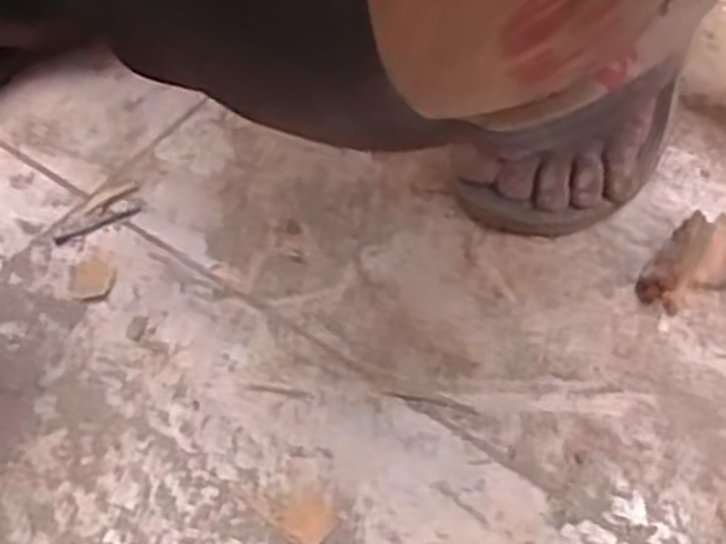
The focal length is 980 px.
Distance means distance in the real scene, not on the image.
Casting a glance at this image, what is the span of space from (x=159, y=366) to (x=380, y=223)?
0.150 meters

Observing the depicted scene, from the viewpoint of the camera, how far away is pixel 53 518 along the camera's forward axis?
0.474 meters

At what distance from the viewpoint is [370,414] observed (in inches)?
19.78

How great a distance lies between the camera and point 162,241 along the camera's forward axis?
1.880 ft

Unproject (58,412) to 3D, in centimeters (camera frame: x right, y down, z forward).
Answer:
(-15.6, 7.2, 50.6)

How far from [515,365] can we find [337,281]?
0.109 m

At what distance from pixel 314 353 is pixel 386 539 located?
0.360ft

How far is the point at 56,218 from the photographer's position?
58.4cm

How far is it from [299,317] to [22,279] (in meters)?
0.161

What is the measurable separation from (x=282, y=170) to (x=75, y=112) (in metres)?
0.145

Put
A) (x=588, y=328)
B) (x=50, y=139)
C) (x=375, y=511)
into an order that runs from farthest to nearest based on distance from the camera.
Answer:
1. (x=50, y=139)
2. (x=588, y=328)
3. (x=375, y=511)

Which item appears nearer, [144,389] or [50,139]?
[144,389]

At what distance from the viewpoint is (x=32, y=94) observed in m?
0.641

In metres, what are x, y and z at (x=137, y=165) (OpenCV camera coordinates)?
(-0.139, -0.066, 0.606)

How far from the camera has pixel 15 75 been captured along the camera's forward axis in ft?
2.118

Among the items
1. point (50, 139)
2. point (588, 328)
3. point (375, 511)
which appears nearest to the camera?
point (375, 511)

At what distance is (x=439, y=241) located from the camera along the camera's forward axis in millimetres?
566

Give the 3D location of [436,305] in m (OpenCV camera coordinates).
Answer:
(0.040, 0.019, 0.540)

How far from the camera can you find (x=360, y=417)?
0.502 metres

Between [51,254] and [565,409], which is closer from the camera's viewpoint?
[565,409]

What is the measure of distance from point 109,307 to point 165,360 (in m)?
0.048

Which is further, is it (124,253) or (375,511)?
(124,253)

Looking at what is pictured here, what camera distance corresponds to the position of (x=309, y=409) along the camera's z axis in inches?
19.87
